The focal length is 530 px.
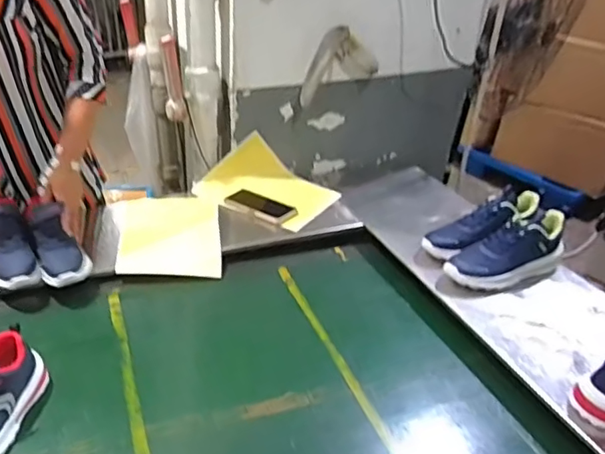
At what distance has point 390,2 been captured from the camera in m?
1.295

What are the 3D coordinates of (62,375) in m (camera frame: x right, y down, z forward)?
(-0.440, 0.268, 0.889)

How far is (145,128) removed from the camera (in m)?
1.637

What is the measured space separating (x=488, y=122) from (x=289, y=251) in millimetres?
1845

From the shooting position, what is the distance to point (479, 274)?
0.991m

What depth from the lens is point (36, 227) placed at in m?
0.931

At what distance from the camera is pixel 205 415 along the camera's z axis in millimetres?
753

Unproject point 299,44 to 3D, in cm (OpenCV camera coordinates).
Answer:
(-2.0, -37.1, 121.6)

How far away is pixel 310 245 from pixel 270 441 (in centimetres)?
52.6

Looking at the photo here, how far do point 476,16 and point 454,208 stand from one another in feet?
1.397

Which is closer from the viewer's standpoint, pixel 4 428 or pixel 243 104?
pixel 4 428

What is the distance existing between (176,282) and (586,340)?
2.270ft

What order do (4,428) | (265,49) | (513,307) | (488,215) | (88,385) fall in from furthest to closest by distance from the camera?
1. (265,49)
2. (488,215)
3. (513,307)
4. (88,385)
5. (4,428)

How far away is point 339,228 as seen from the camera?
1213 millimetres

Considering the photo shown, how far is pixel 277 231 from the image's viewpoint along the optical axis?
1.183 metres

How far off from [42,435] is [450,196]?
3.279 feet

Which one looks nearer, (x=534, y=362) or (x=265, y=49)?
(x=534, y=362)

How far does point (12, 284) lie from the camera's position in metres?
0.876

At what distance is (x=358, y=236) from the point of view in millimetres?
1184

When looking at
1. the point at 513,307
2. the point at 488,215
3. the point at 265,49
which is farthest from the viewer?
the point at 265,49

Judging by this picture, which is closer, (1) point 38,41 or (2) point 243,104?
(1) point 38,41

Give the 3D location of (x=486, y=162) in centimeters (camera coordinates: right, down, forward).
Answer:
(79.0, -25.7, 264.1)

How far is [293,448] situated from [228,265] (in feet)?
1.486
